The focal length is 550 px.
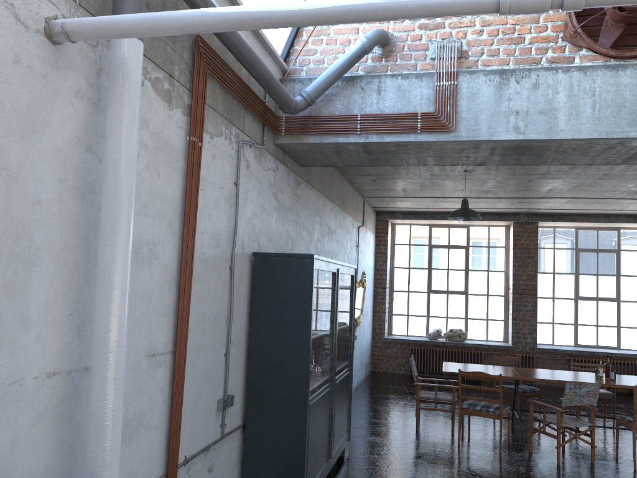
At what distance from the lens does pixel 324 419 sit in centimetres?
545

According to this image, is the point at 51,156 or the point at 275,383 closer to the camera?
the point at 51,156

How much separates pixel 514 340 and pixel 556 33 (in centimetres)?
898

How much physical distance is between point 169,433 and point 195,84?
2.31 metres

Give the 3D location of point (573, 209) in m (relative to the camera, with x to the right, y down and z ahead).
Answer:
(5.51, -0.64, 11.91)

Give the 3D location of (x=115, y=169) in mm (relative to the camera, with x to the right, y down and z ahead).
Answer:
(-937, -320, 2544)

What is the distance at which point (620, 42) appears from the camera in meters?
5.23

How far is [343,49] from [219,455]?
396 centimetres

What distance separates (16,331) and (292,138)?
364 cm

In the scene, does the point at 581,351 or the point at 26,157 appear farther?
the point at 581,351

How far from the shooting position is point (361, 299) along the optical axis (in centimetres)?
1098

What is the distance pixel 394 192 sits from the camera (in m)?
10.8

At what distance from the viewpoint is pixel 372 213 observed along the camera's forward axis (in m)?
12.9

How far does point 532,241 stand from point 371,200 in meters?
4.04

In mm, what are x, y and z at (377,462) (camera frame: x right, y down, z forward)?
(686, 2602, 6437)

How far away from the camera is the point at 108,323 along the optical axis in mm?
2485

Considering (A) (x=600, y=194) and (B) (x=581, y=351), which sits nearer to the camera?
(A) (x=600, y=194)

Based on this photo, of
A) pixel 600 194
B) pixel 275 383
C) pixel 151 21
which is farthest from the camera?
pixel 600 194

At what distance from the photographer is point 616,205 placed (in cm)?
1112

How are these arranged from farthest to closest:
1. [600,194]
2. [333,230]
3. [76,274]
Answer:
[600,194] → [333,230] → [76,274]

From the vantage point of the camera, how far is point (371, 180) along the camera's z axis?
9660 mm

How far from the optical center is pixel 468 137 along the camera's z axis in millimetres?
5111

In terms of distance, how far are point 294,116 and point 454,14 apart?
11.6 ft
